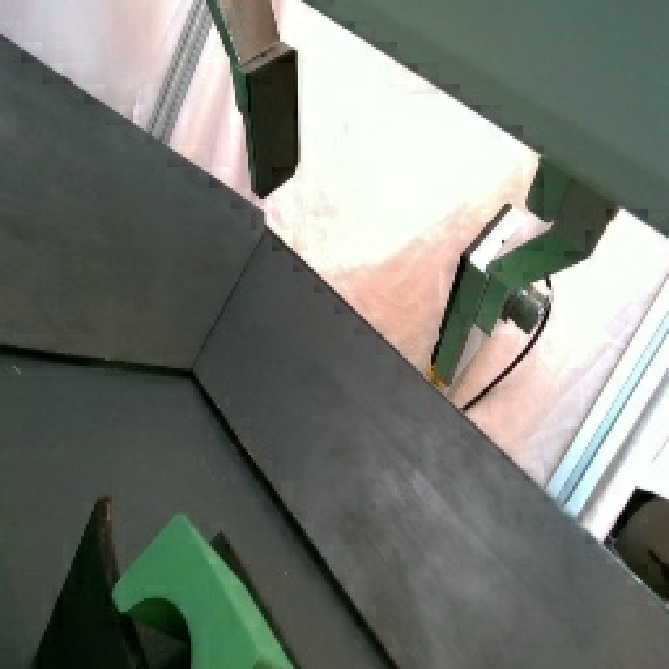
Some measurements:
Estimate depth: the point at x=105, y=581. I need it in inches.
7.0 in
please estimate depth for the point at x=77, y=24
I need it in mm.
849 mm
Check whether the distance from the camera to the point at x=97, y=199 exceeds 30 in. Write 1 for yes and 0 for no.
0
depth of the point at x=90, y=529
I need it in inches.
7.4 in
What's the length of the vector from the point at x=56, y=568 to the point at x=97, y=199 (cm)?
27.9 cm
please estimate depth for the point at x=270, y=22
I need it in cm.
13.4 cm
